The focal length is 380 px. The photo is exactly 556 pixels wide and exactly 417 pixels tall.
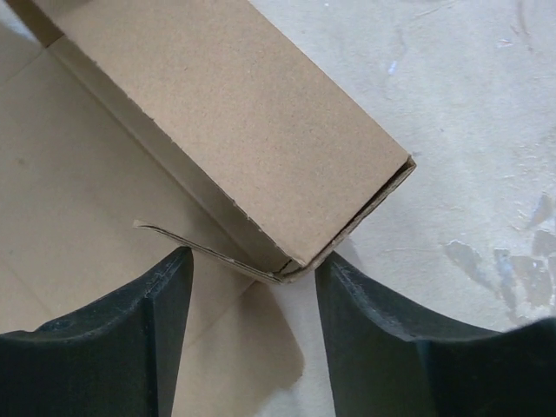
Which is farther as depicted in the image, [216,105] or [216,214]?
[216,214]

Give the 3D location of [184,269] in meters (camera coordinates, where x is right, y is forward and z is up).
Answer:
(-0.033, 0.132, -0.022)

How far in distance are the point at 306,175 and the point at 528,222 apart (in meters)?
0.17

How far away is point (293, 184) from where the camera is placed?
10.9cm

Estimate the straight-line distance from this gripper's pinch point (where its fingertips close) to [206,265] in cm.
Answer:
5.2

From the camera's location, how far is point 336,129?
0.12 metres

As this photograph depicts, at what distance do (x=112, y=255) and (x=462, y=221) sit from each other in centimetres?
18.9

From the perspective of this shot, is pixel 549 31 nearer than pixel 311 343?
No

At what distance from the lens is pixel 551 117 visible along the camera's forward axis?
0.23m

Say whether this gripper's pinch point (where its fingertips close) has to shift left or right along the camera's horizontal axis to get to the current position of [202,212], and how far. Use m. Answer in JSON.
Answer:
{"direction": "left", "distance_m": 0.029}

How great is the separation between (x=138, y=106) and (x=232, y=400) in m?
0.15

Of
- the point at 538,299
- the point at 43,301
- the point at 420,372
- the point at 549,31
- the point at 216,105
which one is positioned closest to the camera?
the point at 420,372

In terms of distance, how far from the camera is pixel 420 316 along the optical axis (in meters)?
0.08

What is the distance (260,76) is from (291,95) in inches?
0.44

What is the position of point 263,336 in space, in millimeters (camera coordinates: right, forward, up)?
(-8, 190, -65)

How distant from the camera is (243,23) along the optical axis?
118 mm

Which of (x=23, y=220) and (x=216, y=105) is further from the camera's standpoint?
(x=23, y=220)

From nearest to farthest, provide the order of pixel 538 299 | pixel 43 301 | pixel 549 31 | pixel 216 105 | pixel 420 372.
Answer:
1. pixel 420 372
2. pixel 216 105
3. pixel 43 301
4. pixel 538 299
5. pixel 549 31

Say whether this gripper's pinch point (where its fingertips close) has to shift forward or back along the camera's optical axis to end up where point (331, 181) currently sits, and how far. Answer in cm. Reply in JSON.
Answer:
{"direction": "back", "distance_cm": 3.8}

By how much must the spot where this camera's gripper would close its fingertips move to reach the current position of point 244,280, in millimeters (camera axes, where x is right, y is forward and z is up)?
(-7, 45, -19)

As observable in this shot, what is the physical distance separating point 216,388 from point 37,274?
4.20 inches

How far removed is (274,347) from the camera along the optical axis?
0.19 m

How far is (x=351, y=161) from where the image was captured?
0.370 ft

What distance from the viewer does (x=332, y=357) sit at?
119 millimetres

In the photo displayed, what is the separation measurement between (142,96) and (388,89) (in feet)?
0.52

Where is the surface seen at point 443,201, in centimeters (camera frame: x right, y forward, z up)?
(9.1, 21.4, 0.4)

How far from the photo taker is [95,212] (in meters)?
0.19
